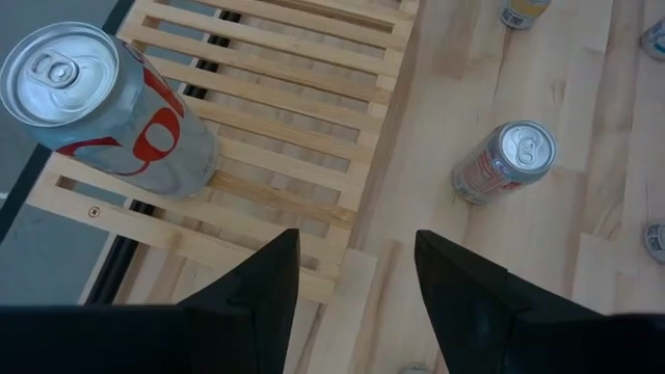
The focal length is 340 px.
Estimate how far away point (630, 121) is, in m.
0.46
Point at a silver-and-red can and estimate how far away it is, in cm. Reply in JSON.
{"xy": [94, 100], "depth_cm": 14.8}
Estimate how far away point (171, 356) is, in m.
0.04
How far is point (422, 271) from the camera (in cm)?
10.1
